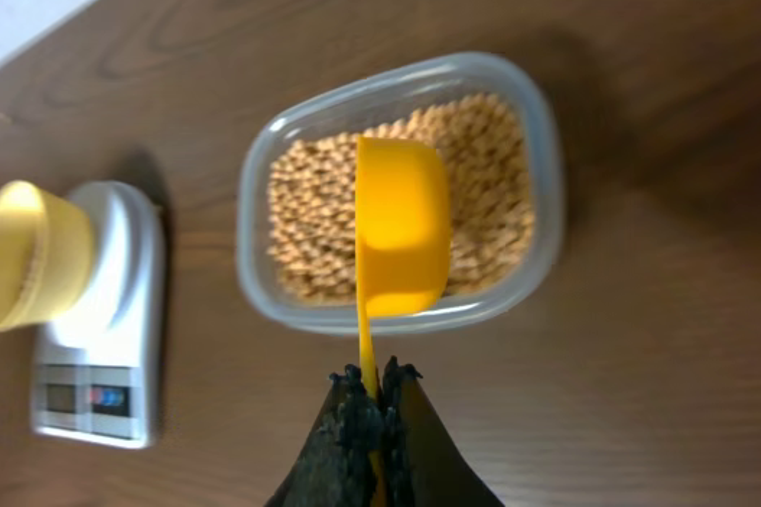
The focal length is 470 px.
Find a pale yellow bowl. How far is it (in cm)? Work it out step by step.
Position in the image: (44, 230)
Endpoints: (19, 325), (45, 192)
Apparent size = √((45 − 19)² + (325 − 192)²) = 136 px
Actual size ≈ 10.2 cm
Depth = focal length × actual size ÷ apparent size = 470 × 10.2 ÷ 136 = 35.2 cm
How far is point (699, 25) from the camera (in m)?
0.225
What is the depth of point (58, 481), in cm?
41.7
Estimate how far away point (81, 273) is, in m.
0.366
